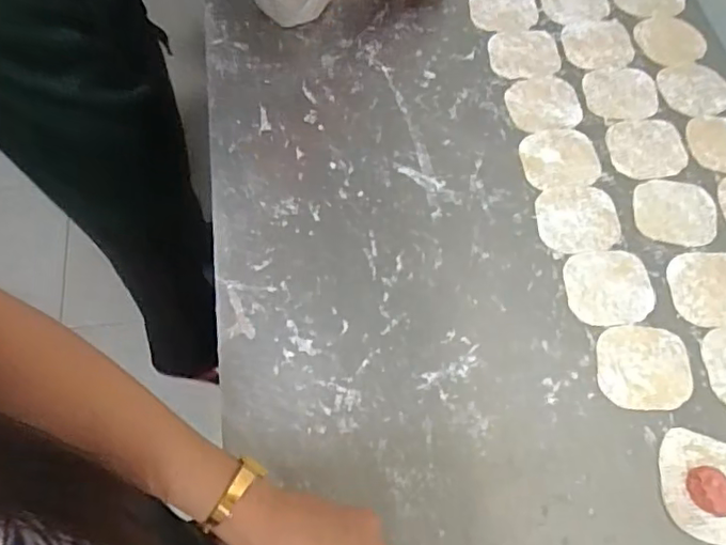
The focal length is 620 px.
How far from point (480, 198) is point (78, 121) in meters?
0.480

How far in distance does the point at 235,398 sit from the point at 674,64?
2.014 ft

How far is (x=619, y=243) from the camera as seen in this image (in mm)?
605

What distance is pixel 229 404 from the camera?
0.511 metres

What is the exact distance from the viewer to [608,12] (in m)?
0.750

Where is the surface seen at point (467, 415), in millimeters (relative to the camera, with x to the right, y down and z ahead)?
(87, 119, 519)

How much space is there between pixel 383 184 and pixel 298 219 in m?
0.094

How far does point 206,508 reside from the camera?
379 mm

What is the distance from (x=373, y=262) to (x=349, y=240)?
0.032m

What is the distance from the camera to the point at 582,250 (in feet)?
1.960

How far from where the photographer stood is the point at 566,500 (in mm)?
489

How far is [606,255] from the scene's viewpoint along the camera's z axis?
0.598m

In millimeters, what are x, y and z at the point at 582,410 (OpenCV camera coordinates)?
(186, 117, 525)

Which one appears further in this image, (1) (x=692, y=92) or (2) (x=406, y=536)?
(1) (x=692, y=92)

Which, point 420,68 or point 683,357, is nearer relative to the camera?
point 683,357

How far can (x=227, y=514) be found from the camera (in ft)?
1.255

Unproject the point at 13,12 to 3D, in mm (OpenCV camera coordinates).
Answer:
(-356, -265, 631)

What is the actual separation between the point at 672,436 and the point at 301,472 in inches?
12.16

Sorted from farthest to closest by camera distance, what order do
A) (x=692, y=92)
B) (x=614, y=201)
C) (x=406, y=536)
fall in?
(x=692, y=92), (x=614, y=201), (x=406, y=536)

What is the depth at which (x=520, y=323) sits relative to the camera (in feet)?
1.835

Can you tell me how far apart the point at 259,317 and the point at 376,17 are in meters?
0.398

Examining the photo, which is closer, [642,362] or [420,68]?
[642,362]

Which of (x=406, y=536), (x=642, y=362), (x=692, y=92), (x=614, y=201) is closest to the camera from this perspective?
(x=406, y=536)
